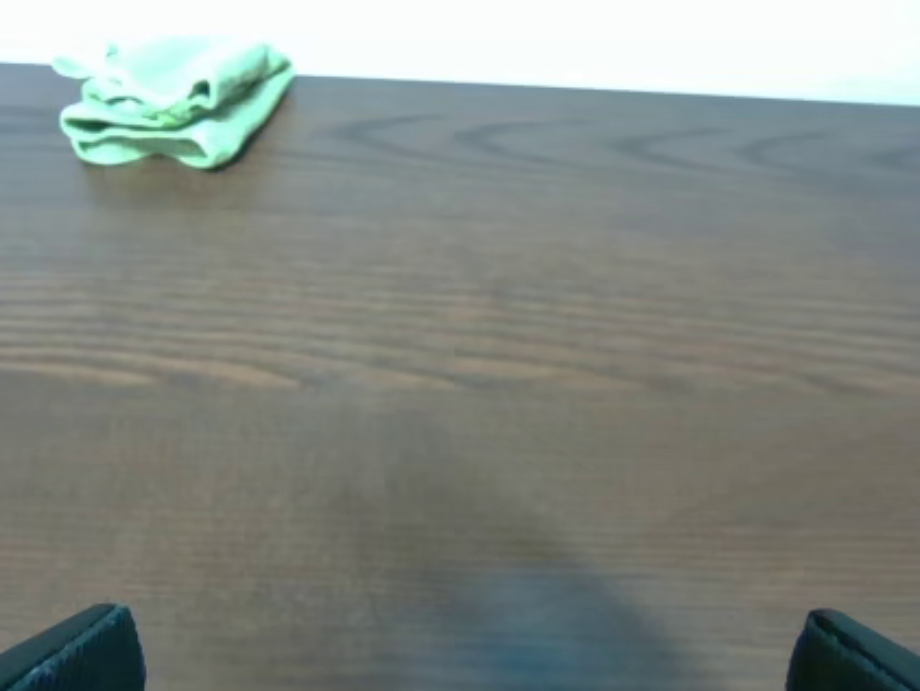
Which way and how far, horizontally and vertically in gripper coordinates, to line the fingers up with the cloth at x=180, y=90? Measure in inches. Left 6.7 in, up 2.0 in
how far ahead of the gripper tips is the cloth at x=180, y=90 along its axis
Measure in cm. ~39.7 cm
